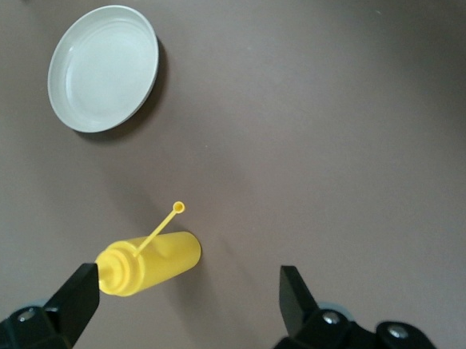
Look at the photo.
How far are the pincers' tips from the white plate at 105,67?
A) 0.214 metres
B) 0.409 metres
B) 0.409 metres
How far are the pincers' tips from the bottle at 150,263?
A) 0.041 metres
B) 0.074 metres
C) 0.132 metres
C) 0.132 metres
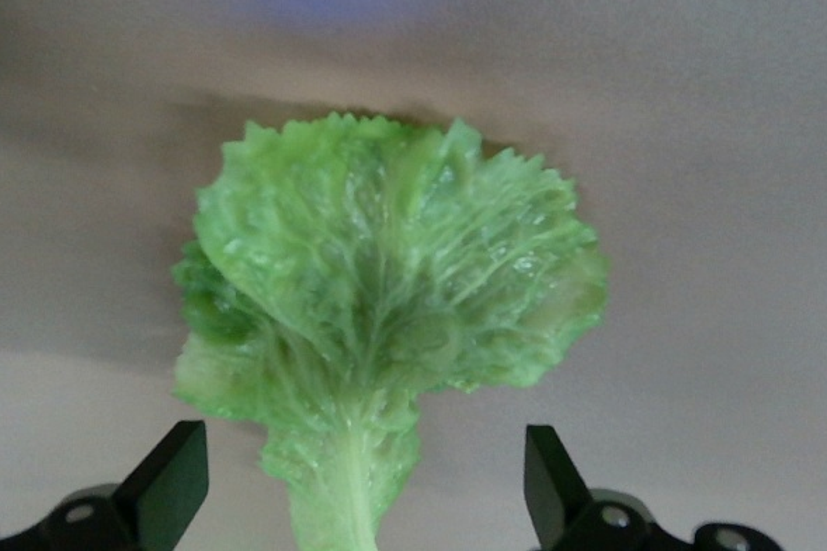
How far are the pincers' tips from the lettuce leaf at 384,314?
A) 0.047 metres
B) 0.012 metres
C) 0.023 metres
D) 0.094 metres
A) 0.047 metres
